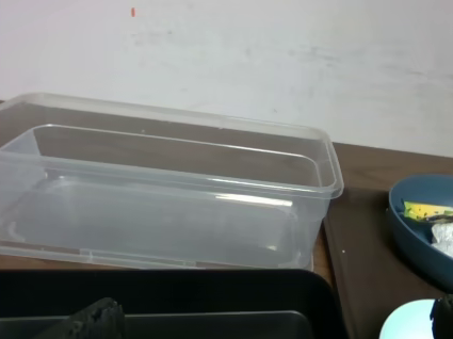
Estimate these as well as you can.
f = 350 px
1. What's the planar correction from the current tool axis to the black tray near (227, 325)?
You'd move 38 mm to the left and 142 mm down.
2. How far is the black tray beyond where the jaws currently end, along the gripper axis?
127 mm more.
